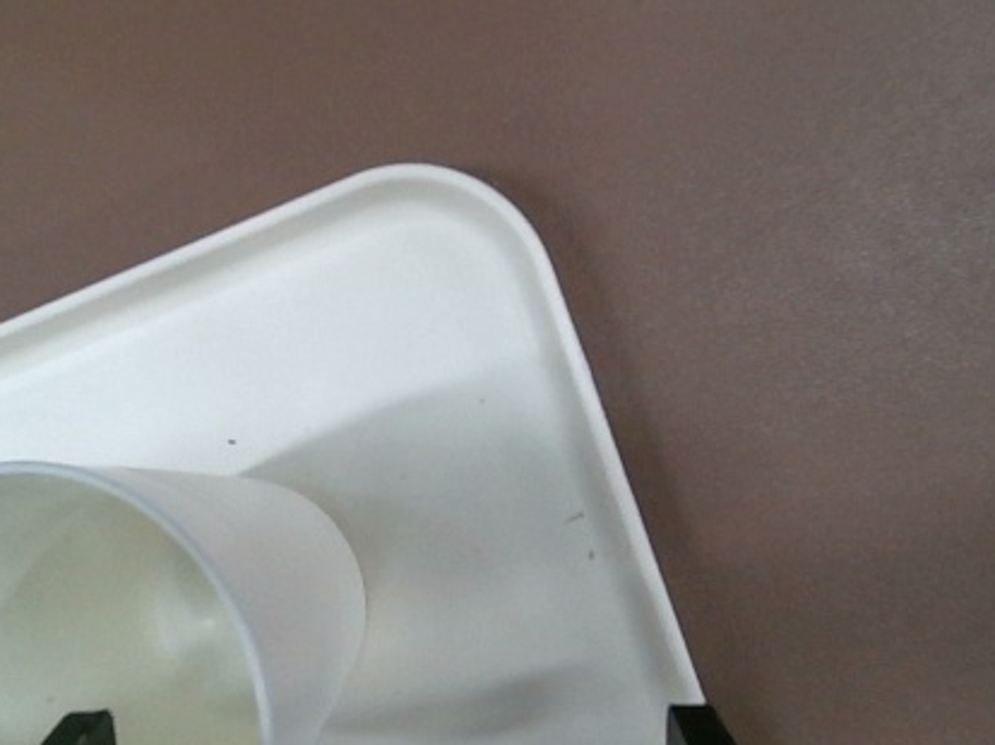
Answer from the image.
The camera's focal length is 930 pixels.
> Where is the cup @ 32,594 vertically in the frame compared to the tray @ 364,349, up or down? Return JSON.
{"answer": "down"}
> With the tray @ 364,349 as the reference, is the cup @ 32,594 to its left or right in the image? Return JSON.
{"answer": "left"}
